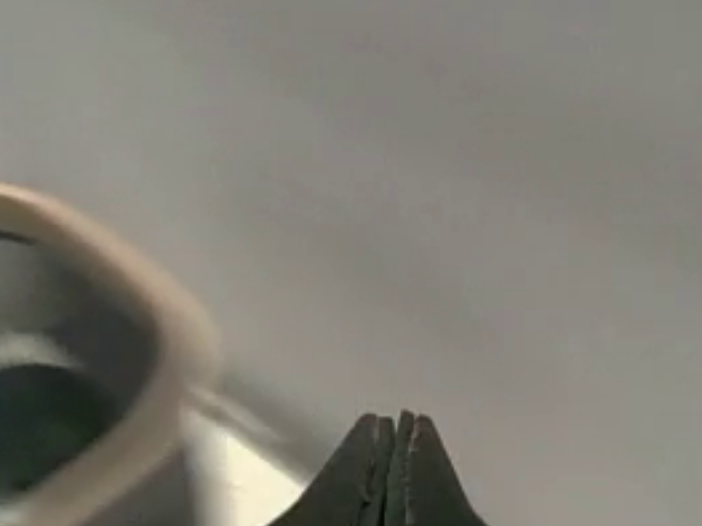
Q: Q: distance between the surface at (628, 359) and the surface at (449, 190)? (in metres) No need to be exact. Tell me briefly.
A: 0.12m or so.
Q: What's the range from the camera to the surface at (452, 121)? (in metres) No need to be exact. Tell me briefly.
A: It's roughly 0.51m from the lens.
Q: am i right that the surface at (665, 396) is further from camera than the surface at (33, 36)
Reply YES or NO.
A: NO.
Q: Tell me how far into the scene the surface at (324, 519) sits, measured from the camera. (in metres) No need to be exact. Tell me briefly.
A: Roughly 0.10m.
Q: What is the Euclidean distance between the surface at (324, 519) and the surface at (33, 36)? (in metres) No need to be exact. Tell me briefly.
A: I'd say 0.75m.
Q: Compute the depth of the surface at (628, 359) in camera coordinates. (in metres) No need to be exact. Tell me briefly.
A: It's 0.50m away.
